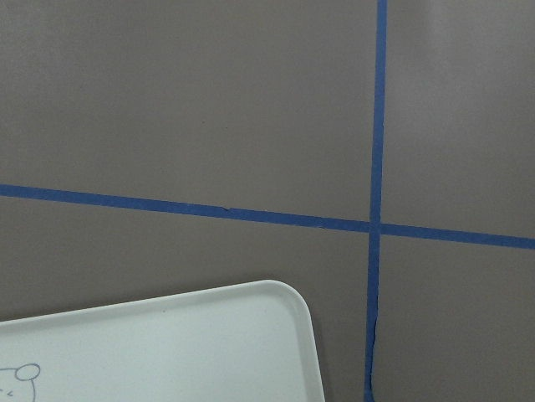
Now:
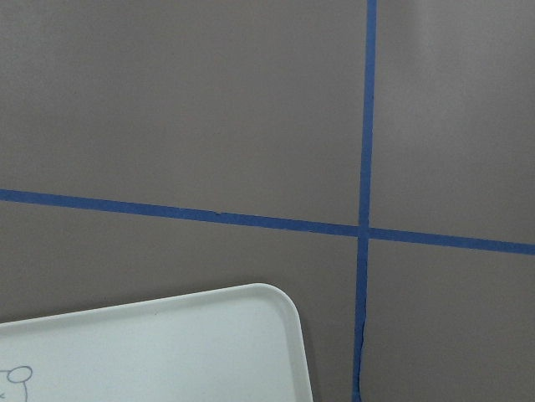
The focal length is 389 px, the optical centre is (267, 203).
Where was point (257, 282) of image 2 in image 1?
[267, 279]
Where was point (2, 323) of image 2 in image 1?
[9, 321]
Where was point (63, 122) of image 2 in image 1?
[69, 117]
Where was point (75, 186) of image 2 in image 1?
[82, 181]
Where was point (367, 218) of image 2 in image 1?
[378, 213]
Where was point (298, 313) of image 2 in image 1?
[309, 310]
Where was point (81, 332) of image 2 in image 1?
[89, 330]
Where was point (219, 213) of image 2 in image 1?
[228, 209]
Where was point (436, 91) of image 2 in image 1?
[449, 84]
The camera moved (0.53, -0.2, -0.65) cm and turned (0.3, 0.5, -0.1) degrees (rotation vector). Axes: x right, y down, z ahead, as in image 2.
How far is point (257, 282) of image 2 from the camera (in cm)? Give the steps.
In image 1: (267, 279)
Lens distortion: small
With the camera's turn undone = (267, 279) rotated by (-0.3, -0.5, 0.1) degrees = (263, 281)
Disparity in x = 263 - 257 = 6 px, too small to triangulate
Depth ≈ 33.7 cm
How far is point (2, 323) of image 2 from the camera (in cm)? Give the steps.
In image 1: (9, 321)
Lens distortion: small
With the camera's turn undone = (9, 321) rotated by (-0.3, -0.5, 0.1) degrees = (3, 323)
Disparity in x = 3 - 2 = 1 px, too small to triangulate
Depth ≈ 30.7 cm
